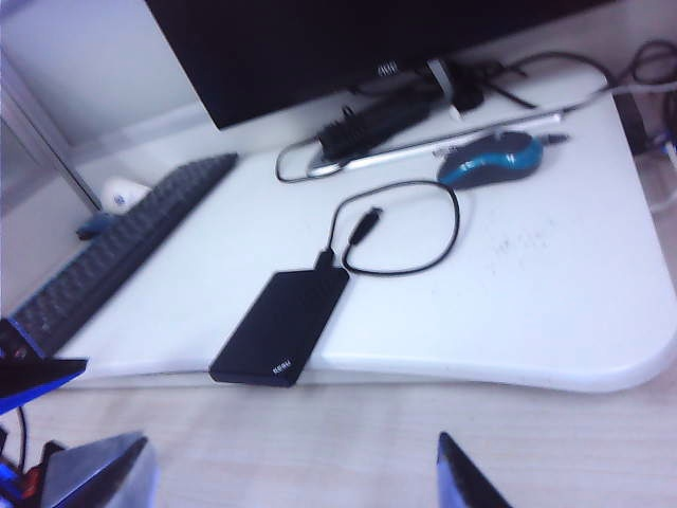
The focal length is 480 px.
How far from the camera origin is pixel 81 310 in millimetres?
550

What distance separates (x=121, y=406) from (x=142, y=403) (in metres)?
0.028

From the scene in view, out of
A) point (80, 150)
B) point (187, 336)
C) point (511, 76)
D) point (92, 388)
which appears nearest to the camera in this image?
point (187, 336)

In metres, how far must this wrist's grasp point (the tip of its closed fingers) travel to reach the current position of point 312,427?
0.301

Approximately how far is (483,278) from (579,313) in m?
0.073

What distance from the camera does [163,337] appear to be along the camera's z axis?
467 millimetres

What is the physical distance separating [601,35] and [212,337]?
1.809 ft

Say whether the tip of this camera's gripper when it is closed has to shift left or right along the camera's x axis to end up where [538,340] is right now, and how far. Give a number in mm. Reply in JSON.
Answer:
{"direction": "right", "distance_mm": 126}

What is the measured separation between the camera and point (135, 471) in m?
0.088

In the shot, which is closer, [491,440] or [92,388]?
[491,440]

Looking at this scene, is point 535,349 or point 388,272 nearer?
point 535,349

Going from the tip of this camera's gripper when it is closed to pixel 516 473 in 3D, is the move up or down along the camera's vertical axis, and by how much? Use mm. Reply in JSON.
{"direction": "down", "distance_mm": 96}

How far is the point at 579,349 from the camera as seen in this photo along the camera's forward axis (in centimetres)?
27.6

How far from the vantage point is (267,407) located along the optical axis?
415 millimetres

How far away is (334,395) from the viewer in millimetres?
395

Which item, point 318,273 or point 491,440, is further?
point 318,273

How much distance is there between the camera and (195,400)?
0.459m

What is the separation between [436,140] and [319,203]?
156 millimetres

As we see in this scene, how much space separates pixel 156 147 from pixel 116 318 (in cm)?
43.3

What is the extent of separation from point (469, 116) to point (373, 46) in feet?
0.467

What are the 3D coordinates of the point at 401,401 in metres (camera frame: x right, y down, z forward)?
(0.043, 0.113, 0.364)

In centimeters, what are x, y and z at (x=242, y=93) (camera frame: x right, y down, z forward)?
(-13.5, -21.1, 64.0)

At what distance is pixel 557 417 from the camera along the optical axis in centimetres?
30.8

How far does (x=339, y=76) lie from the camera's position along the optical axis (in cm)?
58.4

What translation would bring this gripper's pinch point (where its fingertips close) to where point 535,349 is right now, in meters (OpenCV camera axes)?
(0.123, 0.021, 0.192)

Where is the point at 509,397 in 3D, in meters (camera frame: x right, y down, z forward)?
(0.113, 0.100, 0.333)

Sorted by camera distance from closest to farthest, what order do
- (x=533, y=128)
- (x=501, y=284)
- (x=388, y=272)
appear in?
(x=501, y=284) < (x=388, y=272) < (x=533, y=128)
